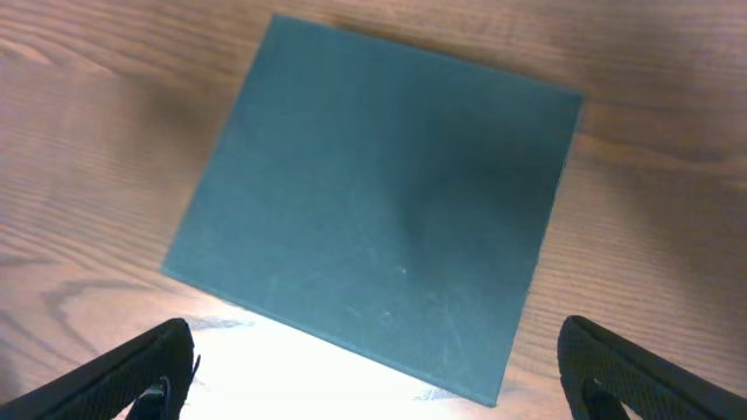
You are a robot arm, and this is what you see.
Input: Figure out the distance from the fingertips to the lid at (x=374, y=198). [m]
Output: Close to 0.132 meters.
